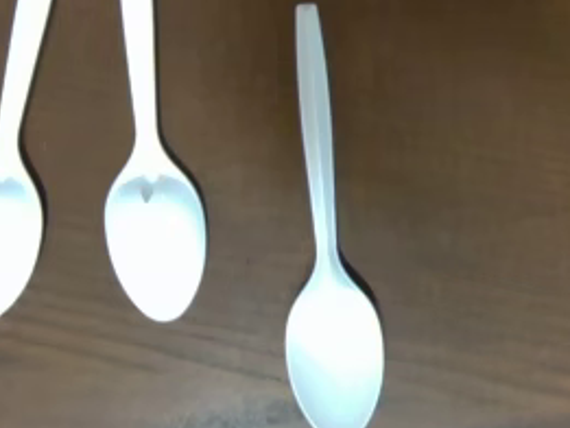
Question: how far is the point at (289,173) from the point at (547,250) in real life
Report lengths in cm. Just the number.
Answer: 10.8

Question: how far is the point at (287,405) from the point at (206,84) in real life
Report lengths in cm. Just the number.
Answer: 13.0

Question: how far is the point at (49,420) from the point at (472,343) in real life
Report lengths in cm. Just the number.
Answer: 16.9

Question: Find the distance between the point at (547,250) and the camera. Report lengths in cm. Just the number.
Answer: 27.6

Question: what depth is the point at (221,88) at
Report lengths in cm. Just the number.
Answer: 28.7

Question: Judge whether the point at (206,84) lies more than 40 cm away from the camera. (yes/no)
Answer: No

